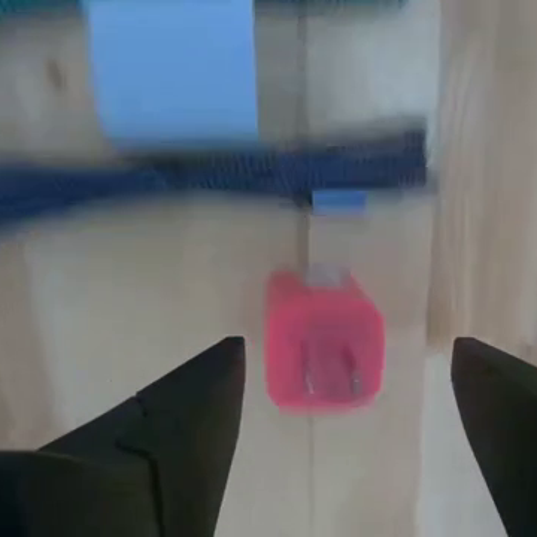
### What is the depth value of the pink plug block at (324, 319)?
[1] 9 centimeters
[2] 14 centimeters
2

